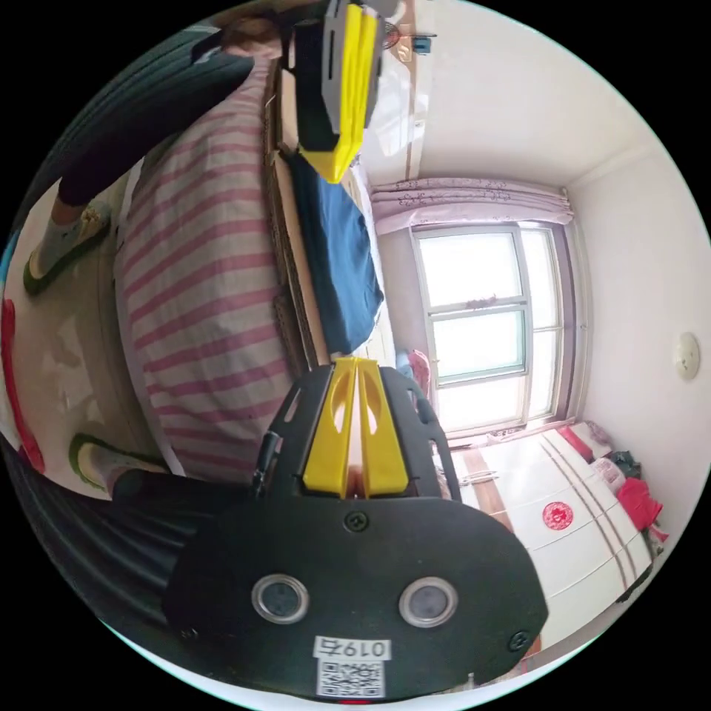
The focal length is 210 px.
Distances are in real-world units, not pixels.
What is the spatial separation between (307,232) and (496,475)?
305.7 centimetres

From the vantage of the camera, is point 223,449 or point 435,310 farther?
point 435,310

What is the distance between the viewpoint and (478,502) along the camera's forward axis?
1.78 meters

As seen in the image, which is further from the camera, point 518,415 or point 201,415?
point 518,415

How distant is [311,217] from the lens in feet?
0.65

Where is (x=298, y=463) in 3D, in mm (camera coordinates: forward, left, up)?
(63, 19, -34)

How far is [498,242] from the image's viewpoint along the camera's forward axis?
2058 mm

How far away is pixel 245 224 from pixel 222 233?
0.02 m

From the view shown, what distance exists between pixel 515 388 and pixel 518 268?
1780 mm

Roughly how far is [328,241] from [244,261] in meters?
0.10

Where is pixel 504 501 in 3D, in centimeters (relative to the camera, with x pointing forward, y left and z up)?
(163.1, -165.8, -156.4)

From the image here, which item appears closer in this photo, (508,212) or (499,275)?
(508,212)

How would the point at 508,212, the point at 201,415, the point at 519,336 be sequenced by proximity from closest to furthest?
the point at 201,415 → the point at 508,212 → the point at 519,336

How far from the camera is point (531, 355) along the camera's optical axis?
7.799 feet

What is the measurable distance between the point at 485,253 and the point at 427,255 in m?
0.78

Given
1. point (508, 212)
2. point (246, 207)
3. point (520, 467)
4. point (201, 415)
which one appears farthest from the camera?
point (520, 467)

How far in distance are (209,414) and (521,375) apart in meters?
3.53

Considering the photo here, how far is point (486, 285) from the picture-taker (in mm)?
2304

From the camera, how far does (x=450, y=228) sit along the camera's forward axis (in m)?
2.11

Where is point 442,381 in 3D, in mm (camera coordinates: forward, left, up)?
(2809, -1241, -297)

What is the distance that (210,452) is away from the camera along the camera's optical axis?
22.9 centimetres

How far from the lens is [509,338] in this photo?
248.9cm

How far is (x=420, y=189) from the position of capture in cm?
176.3
